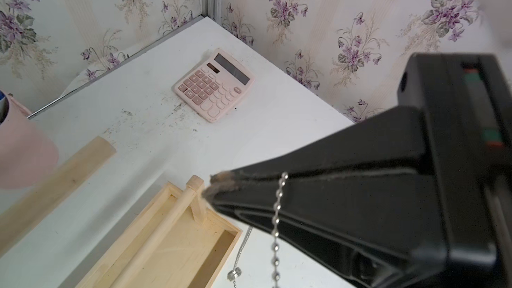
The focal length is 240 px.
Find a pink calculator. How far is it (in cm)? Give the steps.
Location: (213, 88)
Edge pixels: (192, 107), (238, 61)
Apparent size = √((238 − 192)² + (107 − 61)²) = 65 px
Real size ≈ 15.1 cm
Depth = focal length × real size ÷ apparent size = 240 × 15.1 ÷ 65 = 55.8 cm
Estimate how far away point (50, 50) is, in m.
0.414
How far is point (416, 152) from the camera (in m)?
0.069
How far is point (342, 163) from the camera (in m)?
0.077
